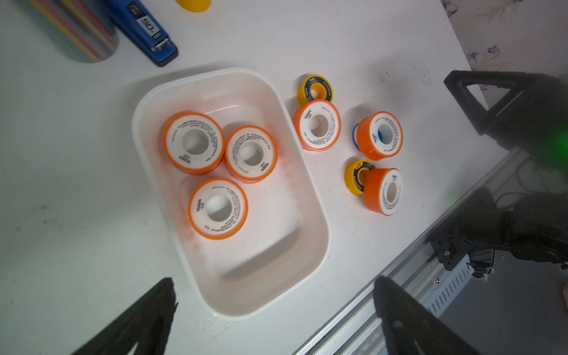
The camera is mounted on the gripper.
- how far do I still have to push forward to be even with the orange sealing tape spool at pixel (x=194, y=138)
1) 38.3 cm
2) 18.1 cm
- 2) 18.1 cm
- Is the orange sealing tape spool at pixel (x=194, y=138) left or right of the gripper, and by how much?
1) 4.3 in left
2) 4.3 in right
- 1) 4.3 in left
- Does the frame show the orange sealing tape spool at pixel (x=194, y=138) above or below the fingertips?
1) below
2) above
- 2) above
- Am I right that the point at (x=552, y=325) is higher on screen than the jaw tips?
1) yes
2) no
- 2) no
